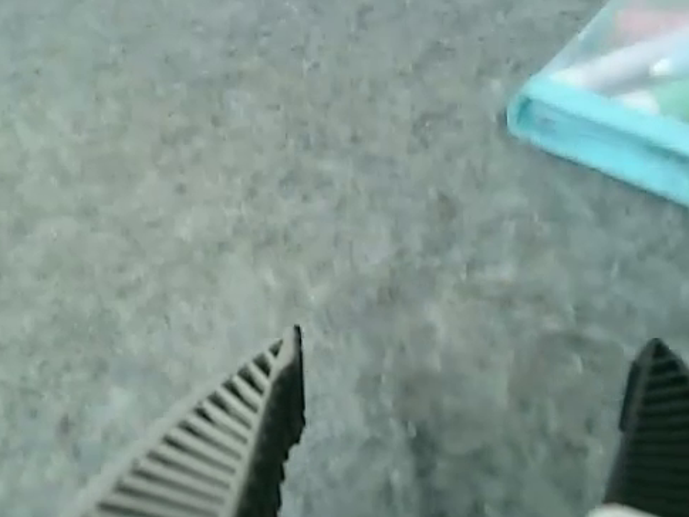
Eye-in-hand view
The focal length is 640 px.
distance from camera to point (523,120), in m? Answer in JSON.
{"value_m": 0.216}
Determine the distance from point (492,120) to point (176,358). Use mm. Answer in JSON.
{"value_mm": 131}
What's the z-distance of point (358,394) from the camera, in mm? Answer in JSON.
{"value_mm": 182}
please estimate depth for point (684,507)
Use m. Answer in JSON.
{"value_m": 0.080}
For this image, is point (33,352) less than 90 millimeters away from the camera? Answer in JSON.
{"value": false}
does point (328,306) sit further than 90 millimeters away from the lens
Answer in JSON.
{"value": true}
